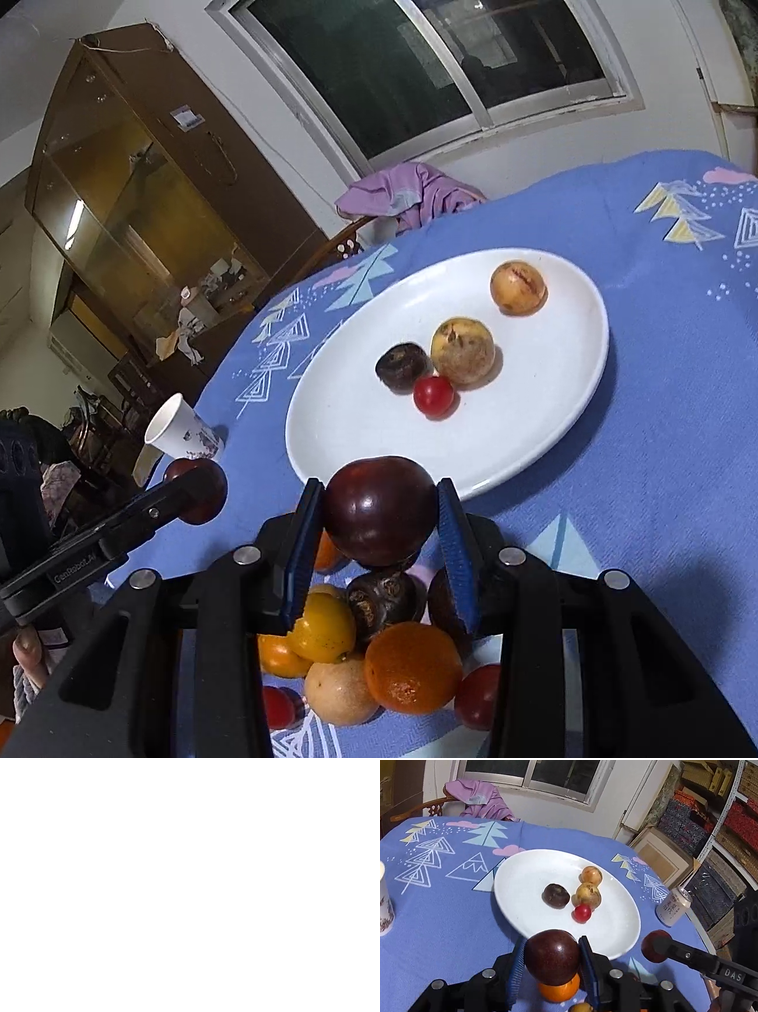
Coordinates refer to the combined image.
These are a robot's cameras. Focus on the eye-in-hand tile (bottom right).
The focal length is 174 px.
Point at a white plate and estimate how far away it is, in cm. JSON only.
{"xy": [526, 887], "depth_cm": 29.3}
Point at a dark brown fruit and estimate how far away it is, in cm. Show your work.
Pixel: (556, 895)
Opposite edges: (544, 889), (568, 903)
Apparent size = sqrt((568 - 544)**2 + (903 - 889)**2) = 28 px
True size ~ 4.4 cm
Distance = focal length * true size / apparent size = 174 * 4.4 / 28 = 27.3 cm
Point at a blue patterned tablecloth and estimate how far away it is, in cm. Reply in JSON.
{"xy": [442, 927], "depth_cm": 19.8}
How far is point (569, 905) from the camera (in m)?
0.294
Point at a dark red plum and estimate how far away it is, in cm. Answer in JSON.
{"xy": [551, 962], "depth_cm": 9.7}
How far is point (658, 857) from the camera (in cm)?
118.3
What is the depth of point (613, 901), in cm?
33.8
